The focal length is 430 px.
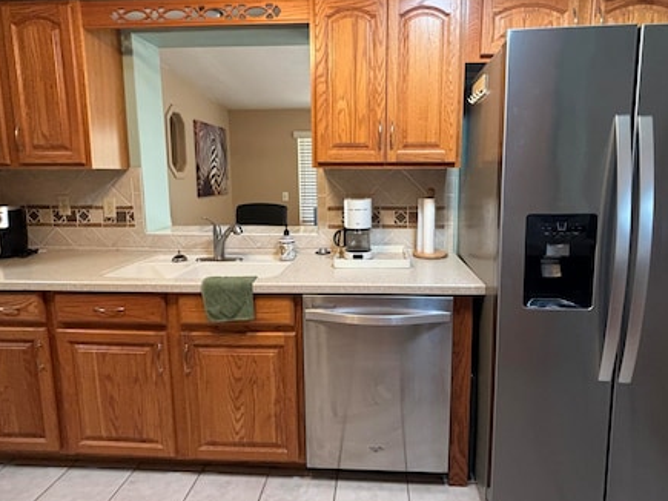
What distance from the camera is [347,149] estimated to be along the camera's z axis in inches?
79.0

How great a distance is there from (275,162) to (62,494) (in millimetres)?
1987

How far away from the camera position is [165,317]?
1.90 meters

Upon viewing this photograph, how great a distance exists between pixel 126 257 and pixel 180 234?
0.30m

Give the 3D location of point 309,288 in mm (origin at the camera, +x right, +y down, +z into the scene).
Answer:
(-96, 149, 1785)

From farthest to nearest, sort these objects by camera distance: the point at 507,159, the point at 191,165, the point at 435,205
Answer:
the point at 191,165 > the point at 435,205 > the point at 507,159

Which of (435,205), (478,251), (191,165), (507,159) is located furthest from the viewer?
(191,165)

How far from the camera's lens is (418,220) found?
7.19 ft

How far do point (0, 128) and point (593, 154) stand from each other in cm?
263

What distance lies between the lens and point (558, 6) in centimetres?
180

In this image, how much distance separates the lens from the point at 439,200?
2.29 meters

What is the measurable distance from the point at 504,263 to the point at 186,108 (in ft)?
7.56

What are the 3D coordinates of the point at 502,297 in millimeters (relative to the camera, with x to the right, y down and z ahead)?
(595, 160, 1493)

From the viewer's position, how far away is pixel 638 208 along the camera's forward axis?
1321 mm

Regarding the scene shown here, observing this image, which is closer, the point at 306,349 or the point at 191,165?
the point at 306,349

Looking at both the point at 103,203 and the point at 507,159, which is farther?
the point at 103,203

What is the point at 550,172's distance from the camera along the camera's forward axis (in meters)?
1.39

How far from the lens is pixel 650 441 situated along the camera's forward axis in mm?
1505

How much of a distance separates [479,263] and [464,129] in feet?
2.27

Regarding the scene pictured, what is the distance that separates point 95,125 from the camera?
7.23ft

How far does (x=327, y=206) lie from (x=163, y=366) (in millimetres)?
1121

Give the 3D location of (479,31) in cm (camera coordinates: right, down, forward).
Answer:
(66, -98, 186)

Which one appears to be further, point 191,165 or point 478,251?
point 191,165
